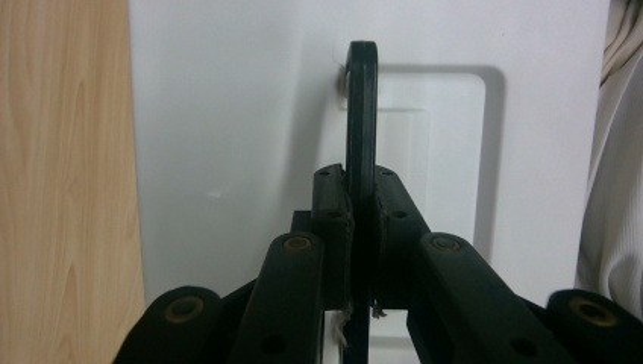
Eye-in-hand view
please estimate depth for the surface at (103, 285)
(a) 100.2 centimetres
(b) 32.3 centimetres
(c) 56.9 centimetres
b
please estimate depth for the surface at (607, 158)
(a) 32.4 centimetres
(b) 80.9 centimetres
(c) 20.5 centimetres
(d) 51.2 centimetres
a
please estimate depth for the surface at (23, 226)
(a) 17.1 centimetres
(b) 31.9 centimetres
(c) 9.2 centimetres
b
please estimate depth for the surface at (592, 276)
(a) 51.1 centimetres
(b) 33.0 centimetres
b
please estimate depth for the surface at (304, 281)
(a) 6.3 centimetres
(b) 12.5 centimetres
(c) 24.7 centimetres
a
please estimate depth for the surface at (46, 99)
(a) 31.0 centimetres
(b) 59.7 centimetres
a
